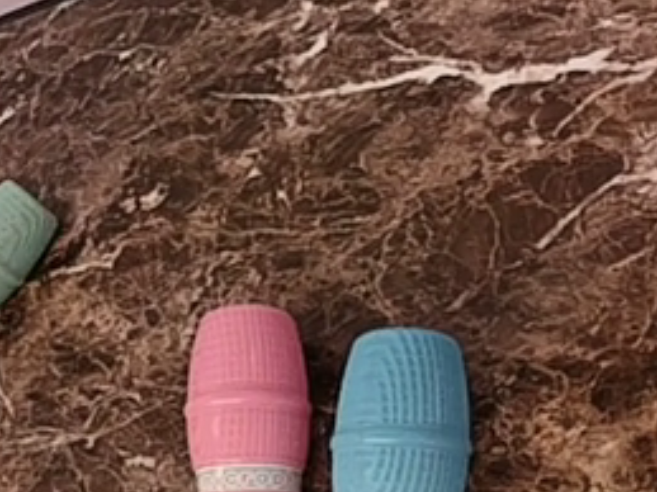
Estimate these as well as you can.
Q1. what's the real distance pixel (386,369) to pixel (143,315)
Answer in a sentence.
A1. It comes to 6.0 inches.

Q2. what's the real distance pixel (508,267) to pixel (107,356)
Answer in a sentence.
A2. It comes to 7.3 inches.

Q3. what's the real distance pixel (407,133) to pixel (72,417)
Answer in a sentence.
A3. It comes to 7.7 inches.

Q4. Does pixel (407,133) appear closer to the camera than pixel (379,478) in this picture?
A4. no

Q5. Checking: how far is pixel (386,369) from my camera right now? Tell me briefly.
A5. Around 10.7 inches.

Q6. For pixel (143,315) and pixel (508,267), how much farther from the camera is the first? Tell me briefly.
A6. 2.8 inches behind.

